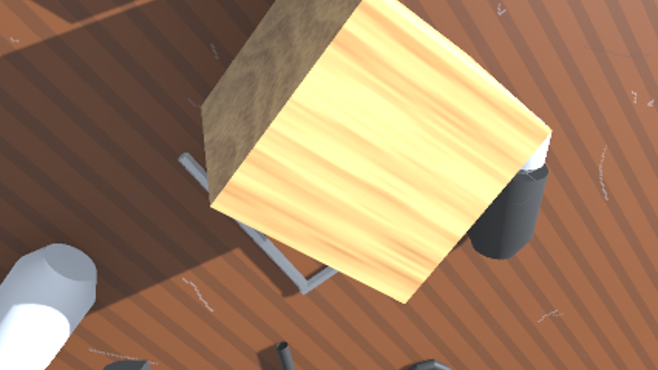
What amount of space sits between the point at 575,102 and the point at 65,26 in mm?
140

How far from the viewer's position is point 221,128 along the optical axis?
6.34 inches

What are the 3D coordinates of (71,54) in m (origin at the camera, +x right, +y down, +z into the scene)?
(-0.061, -0.031, 0.174)

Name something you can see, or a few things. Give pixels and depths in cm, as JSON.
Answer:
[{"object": "plug", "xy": [513, 210], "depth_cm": 19.5}, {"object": "cube", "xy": [360, 131], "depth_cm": 14.0}, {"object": "hex key", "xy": [263, 239], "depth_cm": 20.5}]

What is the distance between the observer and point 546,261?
234 millimetres

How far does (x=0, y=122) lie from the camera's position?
179 millimetres

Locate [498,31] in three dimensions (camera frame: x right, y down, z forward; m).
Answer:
(0.046, -0.042, 0.191)

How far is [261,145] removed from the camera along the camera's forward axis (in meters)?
0.137

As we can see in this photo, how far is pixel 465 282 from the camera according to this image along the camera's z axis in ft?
0.760

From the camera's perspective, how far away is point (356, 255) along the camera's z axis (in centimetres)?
15.4

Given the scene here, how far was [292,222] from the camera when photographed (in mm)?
147

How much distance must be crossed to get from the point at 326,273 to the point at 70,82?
89 mm

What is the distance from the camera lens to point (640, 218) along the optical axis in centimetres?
23.3
